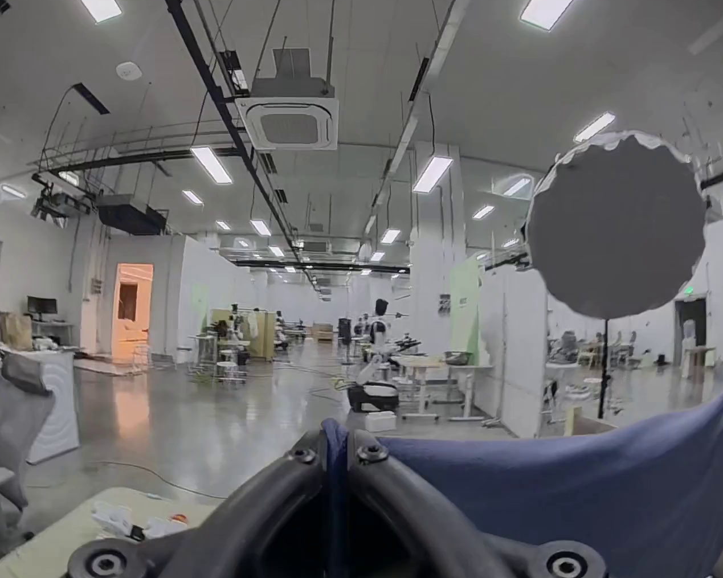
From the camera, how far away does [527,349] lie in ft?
9.820

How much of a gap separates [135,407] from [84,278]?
443.6 cm

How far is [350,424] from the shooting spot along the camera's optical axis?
12.052 ft

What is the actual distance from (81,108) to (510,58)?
8.110m

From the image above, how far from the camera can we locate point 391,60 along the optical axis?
428.4 cm

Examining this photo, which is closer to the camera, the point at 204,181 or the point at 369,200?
the point at 204,181

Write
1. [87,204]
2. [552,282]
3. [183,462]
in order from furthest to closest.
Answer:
[87,204] → [183,462] → [552,282]

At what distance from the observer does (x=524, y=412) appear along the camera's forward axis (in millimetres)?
2873

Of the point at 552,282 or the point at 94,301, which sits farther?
the point at 94,301

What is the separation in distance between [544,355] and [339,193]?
698.1cm

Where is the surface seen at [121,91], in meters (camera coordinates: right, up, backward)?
(-4.432, 3.781, -4.187)

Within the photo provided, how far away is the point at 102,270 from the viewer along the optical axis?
6037mm

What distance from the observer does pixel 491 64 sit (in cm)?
405.2

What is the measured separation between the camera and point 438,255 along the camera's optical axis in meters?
6.493

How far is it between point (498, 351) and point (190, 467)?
11.503 feet

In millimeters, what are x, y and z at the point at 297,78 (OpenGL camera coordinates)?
(-620, 2175, -2824)

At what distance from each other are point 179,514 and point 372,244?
7474 mm

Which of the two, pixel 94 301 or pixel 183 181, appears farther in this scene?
pixel 183 181

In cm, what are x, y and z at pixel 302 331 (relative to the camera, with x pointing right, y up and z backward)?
(-136.7, -100.2, -741.5)

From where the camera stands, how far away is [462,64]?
416.7cm

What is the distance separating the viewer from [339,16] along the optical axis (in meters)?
3.428

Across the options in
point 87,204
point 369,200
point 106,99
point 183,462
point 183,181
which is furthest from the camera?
point 369,200

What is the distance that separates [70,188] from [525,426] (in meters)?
8.980
